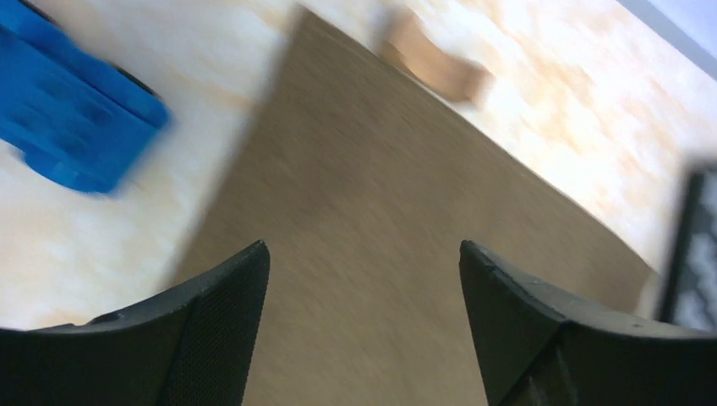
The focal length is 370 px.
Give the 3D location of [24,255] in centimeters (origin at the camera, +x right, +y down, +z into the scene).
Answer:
(-17.0, 2.6, 18.0)

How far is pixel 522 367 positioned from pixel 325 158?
0.172 meters

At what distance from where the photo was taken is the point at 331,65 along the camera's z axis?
0.733ft

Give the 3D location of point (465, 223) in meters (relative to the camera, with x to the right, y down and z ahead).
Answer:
(0.080, 0.016, 0.290)

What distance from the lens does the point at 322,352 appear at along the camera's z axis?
261 millimetres

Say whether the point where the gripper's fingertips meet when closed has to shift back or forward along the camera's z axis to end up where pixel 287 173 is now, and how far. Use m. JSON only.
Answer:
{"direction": "forward", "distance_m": 0.077}

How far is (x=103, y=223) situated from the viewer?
0.191 meters

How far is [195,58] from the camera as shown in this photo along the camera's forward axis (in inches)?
7.63

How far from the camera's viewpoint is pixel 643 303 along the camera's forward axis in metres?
0.424

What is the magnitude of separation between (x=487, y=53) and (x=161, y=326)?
272 millimetres

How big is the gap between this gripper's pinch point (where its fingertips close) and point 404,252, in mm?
128

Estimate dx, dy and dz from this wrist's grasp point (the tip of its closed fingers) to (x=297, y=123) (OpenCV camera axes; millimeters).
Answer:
(-41, -68, 73)

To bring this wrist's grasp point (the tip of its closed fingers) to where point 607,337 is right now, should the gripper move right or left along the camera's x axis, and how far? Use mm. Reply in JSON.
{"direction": "right", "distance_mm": 39}

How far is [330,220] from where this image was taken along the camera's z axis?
0.798 feet

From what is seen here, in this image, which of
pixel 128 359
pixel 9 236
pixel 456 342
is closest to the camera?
pixel 128 359

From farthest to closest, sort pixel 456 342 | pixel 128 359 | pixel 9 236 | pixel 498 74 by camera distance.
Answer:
pixel 456 342 → pixel 498 74 → pixel 9 236 → pixel 128 359

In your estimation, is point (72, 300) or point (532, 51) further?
point (532, 51)

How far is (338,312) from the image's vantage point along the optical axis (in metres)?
0.260

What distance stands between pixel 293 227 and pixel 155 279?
0.274ft

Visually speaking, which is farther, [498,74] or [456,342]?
[456,342]

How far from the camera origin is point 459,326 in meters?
0.310

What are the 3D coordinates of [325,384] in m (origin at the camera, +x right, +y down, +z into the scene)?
(-0.029, 0.133, 0.267)

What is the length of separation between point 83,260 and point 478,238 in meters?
0.265

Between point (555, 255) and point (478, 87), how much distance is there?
0.184 meters

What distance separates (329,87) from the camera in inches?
8.89

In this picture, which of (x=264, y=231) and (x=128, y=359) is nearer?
(x=128, y=359)
